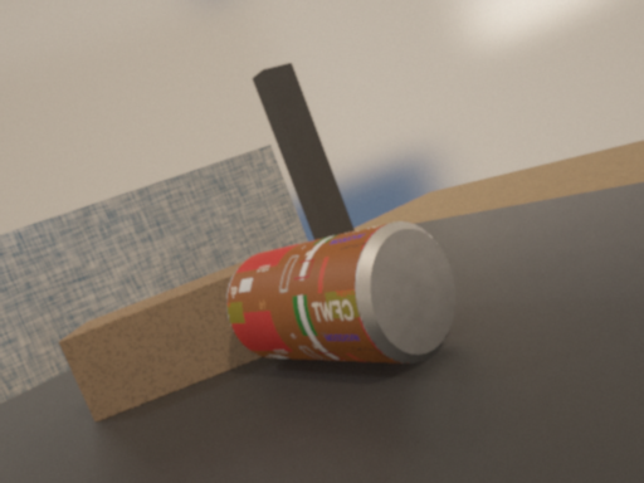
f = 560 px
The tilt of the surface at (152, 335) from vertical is 0 degrees.
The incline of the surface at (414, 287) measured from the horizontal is 90 degrees.
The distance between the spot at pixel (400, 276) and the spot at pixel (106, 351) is 0.21 m.
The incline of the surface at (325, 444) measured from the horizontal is 0 degrees.
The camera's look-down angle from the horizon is 7 degrees.
